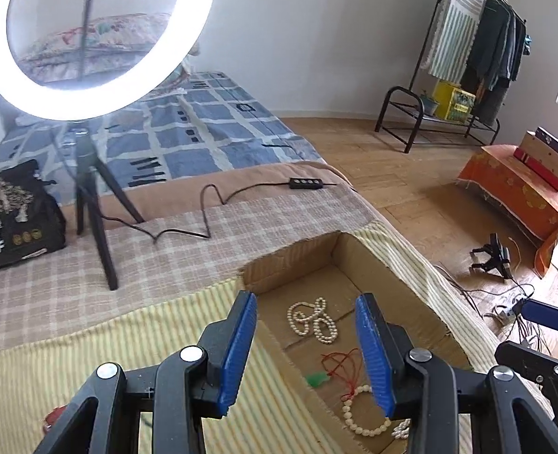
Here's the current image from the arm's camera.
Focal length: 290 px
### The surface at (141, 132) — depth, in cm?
Approx. 70.8cm

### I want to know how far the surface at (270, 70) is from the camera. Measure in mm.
Approx. 1512mm

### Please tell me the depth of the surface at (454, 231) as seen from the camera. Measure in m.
Approx. 1.119m

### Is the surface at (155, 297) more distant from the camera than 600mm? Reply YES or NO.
NO

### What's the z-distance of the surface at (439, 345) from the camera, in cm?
Approx. 28.8cm

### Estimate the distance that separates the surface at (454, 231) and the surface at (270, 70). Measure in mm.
Approx. 1310mm

